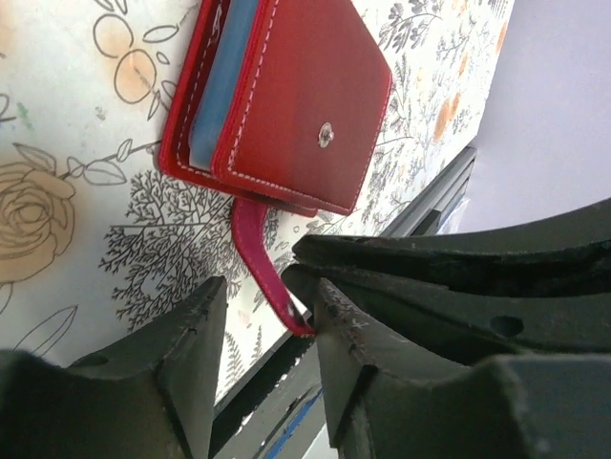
**Question:** Estimate how far from the lens the surface at (83, 142) is.
**Answer:** 3.4 in

**Question:** What is the depth value of the surface at (262, 316)?
**Answer:** 7.5 in

**Question:** How distant is the surface at (439, 336) from the surface at (262, 316)?
**Answer:** 3.4 in

**Question:** What's the z-distance of the surface at (354, 60) from the camera?
**Answer:** 5.9 in

